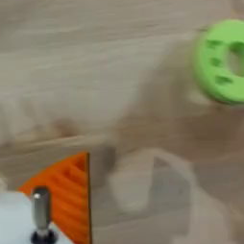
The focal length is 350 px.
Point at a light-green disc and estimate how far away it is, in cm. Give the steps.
Position in the image: (236, 59)
Opposite edges: (235, 19), (235, 104)
Size in pixels = 104 - 19 = 85 px
Real size ≈ 9.1 cm
Depth = focal length * real size / size in pixels = 350 * 9.1 / 85 = 37.5 cm
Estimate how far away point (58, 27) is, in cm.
35.3
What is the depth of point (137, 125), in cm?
36.0
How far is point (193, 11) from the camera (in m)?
0.387
